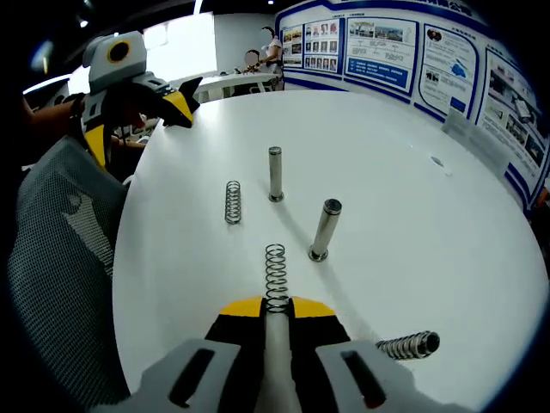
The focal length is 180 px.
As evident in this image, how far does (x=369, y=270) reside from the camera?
135 mm

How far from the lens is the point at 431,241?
149 millimetres

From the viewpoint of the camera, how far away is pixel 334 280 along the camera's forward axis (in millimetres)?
131

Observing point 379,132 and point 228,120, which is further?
point 228,120

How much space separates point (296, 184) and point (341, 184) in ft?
0.18

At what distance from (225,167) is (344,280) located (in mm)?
205

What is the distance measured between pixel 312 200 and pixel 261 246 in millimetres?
77

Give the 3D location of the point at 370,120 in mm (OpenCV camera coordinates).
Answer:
(263, -260, 420)

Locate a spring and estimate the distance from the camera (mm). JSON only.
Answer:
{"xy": [275, 269], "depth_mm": 139}

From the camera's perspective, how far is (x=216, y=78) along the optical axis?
1962 millimetres

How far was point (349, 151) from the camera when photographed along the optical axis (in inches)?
10.78

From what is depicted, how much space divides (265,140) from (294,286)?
250 millimetres

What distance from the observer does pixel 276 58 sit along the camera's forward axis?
1.79 meters

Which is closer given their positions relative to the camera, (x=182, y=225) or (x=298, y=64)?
(x=182, y=225)

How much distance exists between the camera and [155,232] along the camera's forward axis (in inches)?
6.40

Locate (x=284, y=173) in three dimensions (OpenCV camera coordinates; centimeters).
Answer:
(0.8, -5.0, 22.8)

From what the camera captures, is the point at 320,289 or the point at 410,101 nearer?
the point at 320,289

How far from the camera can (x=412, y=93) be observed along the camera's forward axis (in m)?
1.28
